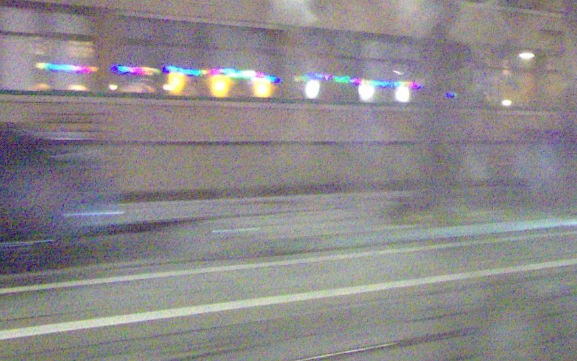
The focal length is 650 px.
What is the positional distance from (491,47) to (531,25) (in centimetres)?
215

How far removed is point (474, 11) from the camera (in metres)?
25.2

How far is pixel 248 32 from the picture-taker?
22692mm

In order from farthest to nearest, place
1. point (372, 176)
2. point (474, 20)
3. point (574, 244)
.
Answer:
point (474, 20)
point (372, 176)
point (574, 244)

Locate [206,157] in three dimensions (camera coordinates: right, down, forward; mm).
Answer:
(-1527, -452, 13044)

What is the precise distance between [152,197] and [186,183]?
2.30 ft

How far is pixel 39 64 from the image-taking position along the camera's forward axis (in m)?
20.8

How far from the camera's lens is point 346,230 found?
29.3 feet

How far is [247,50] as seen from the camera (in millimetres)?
22625

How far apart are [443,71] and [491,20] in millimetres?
17561

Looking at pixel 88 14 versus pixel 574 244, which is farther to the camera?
pixel 88 14

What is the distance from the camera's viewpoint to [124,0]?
2097cm

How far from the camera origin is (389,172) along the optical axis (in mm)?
14419

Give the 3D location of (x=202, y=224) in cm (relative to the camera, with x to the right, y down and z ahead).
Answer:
(-116, 58, 968)

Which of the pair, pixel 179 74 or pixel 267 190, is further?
pixel 179 74

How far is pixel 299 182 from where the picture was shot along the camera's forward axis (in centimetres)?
1370

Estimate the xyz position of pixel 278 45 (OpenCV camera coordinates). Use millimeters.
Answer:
(-318, -4519, 22789)

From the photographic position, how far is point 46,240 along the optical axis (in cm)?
772

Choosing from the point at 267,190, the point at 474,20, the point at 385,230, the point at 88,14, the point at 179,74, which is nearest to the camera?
the point at 385,230

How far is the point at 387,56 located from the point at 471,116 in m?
4.35

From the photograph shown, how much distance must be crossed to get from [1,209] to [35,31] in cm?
1456

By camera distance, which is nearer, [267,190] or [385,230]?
[385,230]

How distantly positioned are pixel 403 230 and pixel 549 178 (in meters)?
8.54
